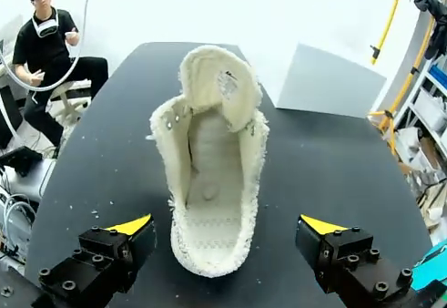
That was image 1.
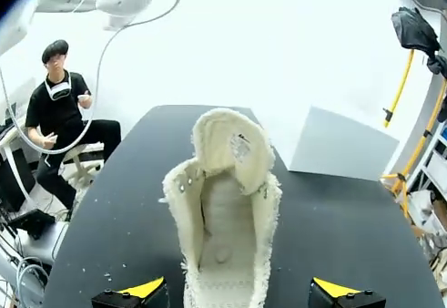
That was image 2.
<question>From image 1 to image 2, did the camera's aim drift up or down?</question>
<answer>Up.</answer>
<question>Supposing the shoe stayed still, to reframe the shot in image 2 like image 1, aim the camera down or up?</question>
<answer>Down.</answer>
